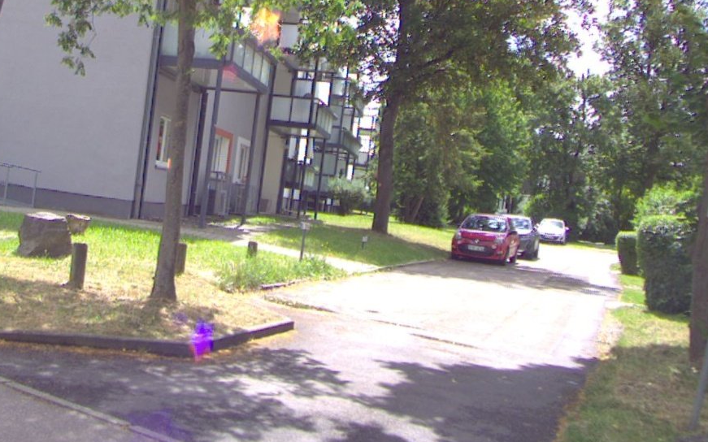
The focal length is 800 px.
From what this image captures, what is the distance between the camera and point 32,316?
6597 mm

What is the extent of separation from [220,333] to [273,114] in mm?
24404

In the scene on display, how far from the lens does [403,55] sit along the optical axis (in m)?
27.9

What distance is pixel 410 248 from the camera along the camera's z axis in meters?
25.4

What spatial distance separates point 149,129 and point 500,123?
40284 mm

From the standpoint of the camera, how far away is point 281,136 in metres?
33.7

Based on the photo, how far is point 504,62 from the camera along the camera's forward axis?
25516mm

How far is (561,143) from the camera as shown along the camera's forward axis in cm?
6243

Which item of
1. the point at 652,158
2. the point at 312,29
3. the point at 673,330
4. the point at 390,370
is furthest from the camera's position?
the point at 652,158

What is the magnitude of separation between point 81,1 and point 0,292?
12.0 feet

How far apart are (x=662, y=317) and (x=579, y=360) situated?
5084 millimetres

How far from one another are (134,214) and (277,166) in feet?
53.3

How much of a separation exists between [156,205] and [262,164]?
1113 centimetres

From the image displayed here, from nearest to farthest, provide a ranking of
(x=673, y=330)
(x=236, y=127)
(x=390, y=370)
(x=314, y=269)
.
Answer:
1. (x=390, y=370)
2. (x=673, y=330)
3. (x=314, y=269)
4. (x=236, y=127)

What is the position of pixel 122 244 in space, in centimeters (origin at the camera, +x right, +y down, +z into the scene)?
(-368, 37, 1235)

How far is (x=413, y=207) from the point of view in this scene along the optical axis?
51.4 metres

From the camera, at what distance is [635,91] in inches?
2429

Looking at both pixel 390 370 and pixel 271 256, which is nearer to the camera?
pixel 390 370

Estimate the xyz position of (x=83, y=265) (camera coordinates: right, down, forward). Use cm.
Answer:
(-290, 47, 827)

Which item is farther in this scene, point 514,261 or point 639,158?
point 639,158

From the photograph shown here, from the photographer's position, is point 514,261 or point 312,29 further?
point 514,261

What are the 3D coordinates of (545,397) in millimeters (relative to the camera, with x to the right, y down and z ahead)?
(1584, 1457, 7340)

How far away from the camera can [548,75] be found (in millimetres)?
24820
